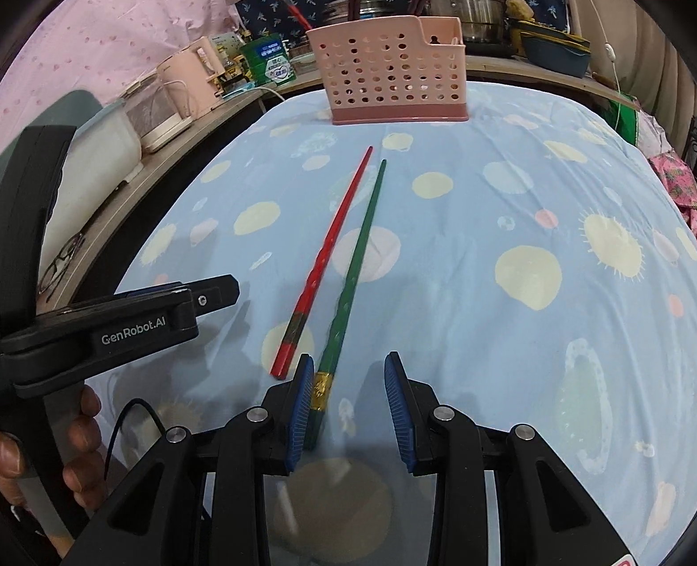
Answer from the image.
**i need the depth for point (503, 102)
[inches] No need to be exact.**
12 inches

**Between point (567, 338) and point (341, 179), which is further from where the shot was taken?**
point (341, 179)

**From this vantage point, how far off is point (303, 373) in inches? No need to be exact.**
4 inches

